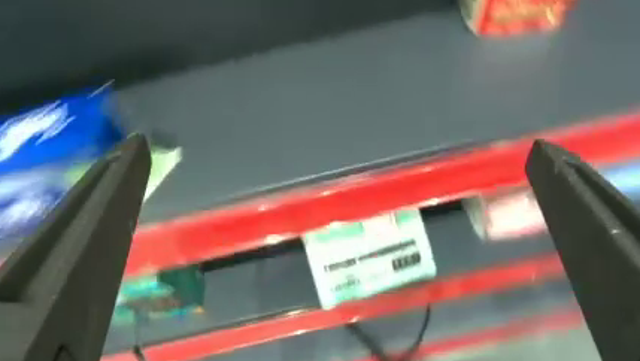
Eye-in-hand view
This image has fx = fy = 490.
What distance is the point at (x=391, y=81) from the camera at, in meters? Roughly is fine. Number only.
0.41

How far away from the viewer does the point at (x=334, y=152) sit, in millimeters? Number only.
381

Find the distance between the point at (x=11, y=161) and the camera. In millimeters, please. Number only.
295

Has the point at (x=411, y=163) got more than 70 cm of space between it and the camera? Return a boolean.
false

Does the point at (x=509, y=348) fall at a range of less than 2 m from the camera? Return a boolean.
true

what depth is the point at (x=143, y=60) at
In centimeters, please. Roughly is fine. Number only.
46

